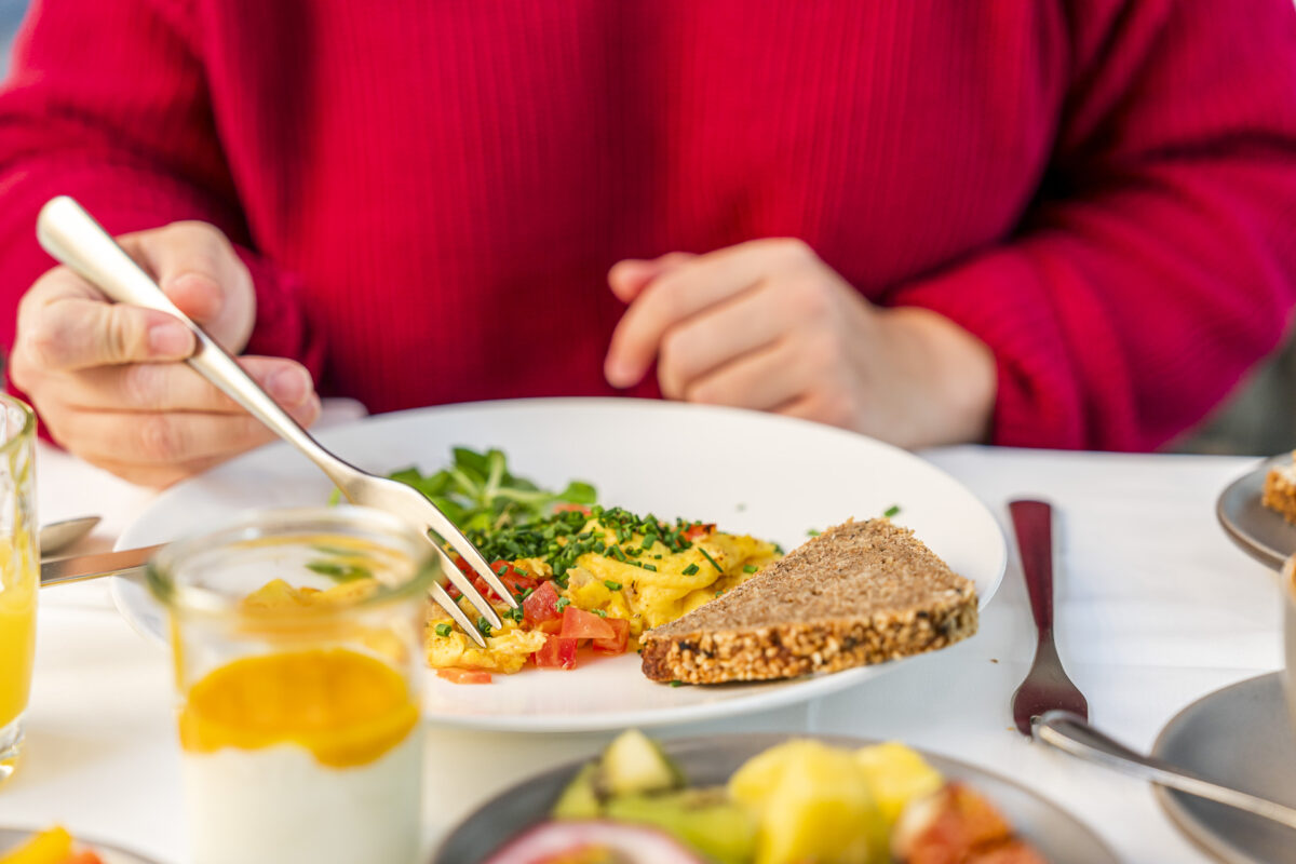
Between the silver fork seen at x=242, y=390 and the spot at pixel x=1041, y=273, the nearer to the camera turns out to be the silver fork seen at x=242, y=390.
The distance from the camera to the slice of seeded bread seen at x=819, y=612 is 47 cm.
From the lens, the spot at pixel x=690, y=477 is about 64 cm away.
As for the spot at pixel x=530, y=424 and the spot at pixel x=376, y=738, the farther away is the spot at pixel x=530, y=424.
